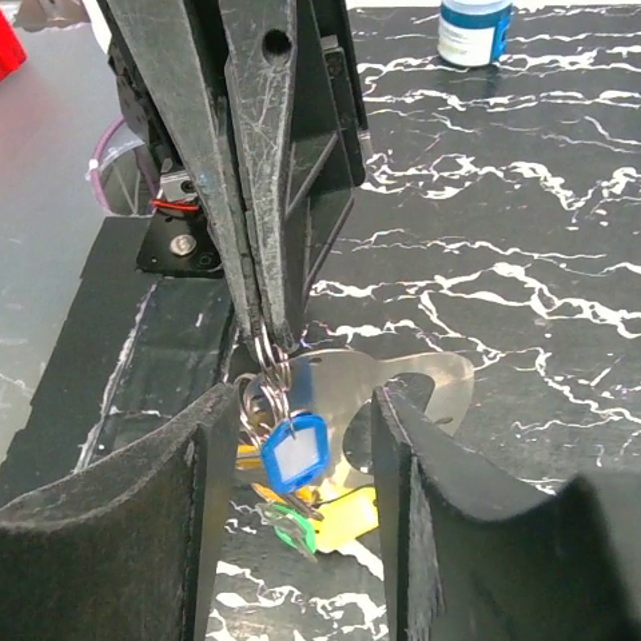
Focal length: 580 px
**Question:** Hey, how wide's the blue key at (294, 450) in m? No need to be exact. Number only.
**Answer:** 0.02

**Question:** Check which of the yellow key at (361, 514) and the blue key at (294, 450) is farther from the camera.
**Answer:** yellow key

